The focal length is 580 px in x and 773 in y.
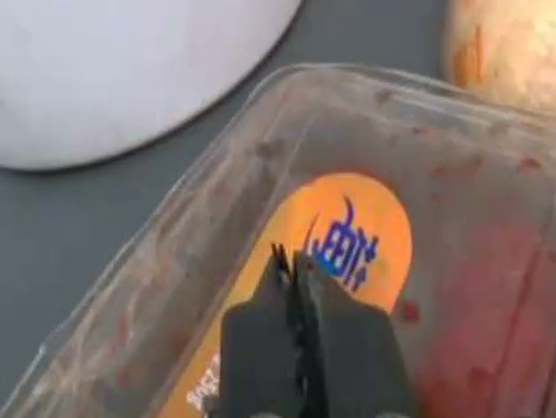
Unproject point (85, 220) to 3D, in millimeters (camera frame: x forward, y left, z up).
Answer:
(203, 69, -3)

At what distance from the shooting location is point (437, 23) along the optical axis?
23.6 centimetres

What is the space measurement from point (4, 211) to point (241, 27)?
0.104 m

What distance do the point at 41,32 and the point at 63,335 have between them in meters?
0.071

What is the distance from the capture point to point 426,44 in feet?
0.751

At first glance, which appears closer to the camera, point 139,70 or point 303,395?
point 303,395

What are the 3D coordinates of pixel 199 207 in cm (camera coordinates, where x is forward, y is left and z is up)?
(18.4, 2.5, 0.0)

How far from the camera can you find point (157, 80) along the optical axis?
208mm

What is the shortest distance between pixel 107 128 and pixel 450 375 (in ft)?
0.447

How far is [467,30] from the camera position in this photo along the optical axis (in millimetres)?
184

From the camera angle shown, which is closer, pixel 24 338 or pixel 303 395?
pixel 303 395

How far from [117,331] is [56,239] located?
0.048 meters

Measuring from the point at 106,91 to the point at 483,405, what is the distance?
14.2 centimetres

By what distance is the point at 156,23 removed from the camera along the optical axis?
0.196m

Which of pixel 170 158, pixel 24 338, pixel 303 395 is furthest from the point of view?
pixel 170 158

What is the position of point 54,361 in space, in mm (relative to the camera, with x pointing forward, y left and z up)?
(170, 68, -35)

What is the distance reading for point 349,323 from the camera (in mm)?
114

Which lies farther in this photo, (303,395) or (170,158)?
(170,158)

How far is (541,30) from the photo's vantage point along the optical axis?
158mm

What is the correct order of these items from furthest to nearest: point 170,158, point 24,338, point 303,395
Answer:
point 170,158, point 24,338, point 303,395

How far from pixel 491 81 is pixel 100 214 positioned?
5.14 inches

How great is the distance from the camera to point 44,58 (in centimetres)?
18.6

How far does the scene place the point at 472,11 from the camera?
18.3cm
